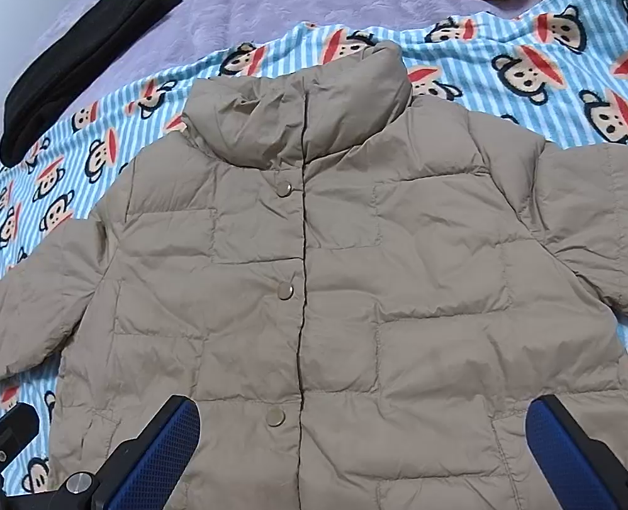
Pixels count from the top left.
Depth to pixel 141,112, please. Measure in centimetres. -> 48.4
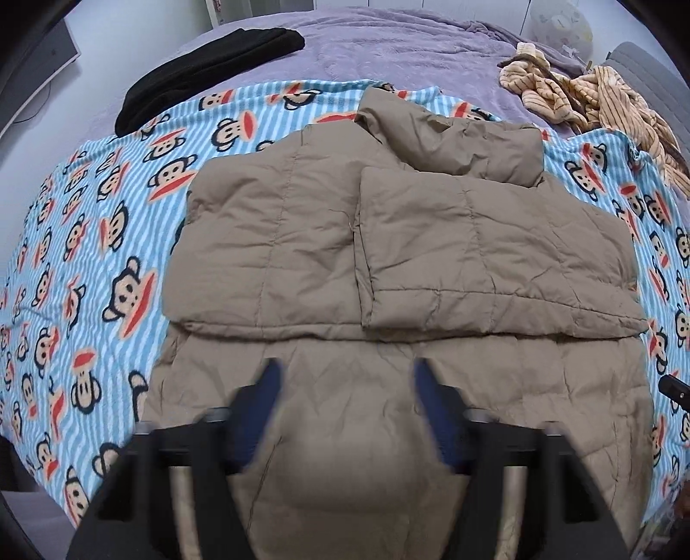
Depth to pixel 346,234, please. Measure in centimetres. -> 19.0
